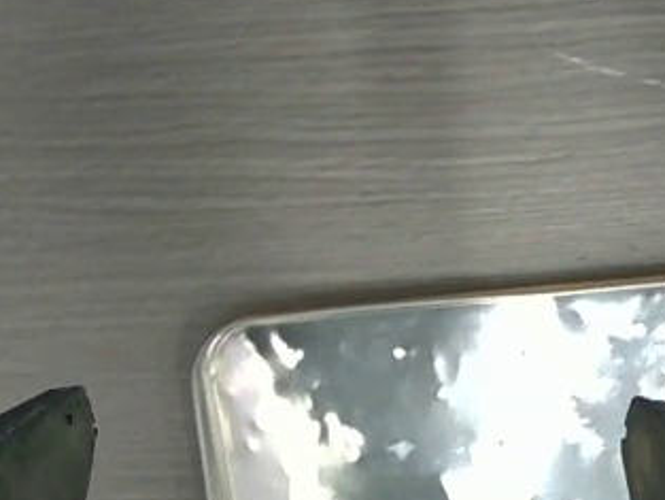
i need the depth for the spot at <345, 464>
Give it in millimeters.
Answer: It's about 316 millimetres away.
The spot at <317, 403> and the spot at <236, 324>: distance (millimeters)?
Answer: Roughly 39 millimetres in a straight line.
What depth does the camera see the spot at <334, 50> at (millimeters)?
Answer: Looks like 285 millimetres.
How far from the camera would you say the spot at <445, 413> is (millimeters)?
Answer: The depth is 309 millimetres.
